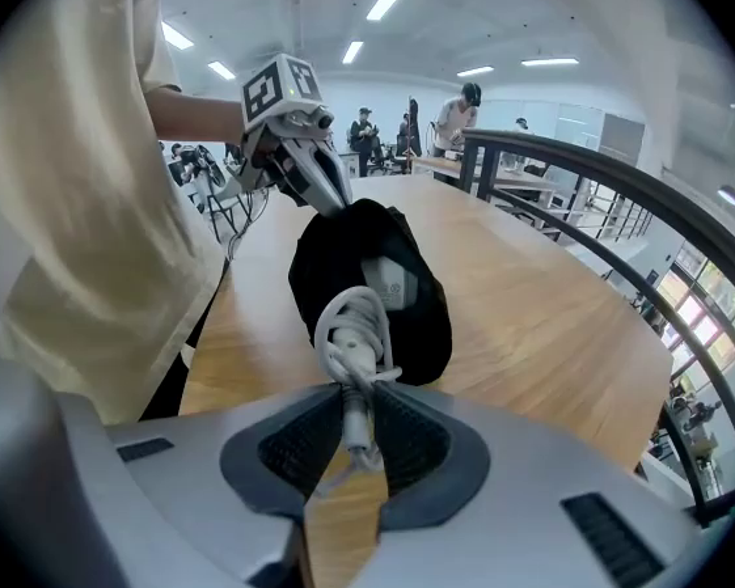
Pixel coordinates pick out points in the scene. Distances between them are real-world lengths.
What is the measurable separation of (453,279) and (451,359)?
148 mm

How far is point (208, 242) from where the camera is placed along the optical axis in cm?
29.6

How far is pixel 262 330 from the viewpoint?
0.796 ft

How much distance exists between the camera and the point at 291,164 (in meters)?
0.176

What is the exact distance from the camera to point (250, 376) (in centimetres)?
19.5

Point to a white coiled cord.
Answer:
[353,329]

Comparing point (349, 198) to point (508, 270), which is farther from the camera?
point (508, 270)

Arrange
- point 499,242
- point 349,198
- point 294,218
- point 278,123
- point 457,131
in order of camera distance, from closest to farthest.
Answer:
1. point 278,123
2. point 349,198
3. point 499,242
4. point 294,218
5. point 457,131

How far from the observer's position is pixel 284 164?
17.9 cm

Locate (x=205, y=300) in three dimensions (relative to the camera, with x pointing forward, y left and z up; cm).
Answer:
(26.0, 25.7, -1.2)

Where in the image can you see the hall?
(459,114)

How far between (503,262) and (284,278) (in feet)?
1.357

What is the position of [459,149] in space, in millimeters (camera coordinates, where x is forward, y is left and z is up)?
(1597, -923, 1417)

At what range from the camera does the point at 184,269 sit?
0.228 m

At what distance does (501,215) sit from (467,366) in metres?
0.564

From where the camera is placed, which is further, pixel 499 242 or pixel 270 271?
pixel 499 242

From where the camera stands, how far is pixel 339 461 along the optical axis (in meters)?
0.140

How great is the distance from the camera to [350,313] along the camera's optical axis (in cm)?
13.6

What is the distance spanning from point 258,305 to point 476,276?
35.6 cm
